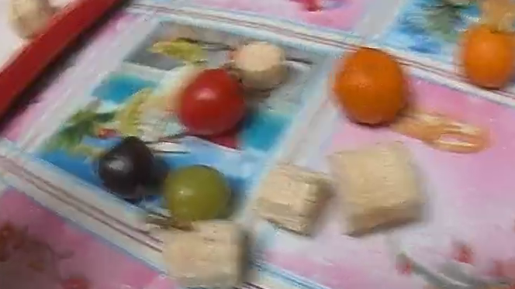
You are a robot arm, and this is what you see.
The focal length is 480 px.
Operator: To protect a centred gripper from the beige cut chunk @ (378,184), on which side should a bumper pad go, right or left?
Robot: right
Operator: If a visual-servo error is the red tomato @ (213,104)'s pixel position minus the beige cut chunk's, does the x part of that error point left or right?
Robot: left
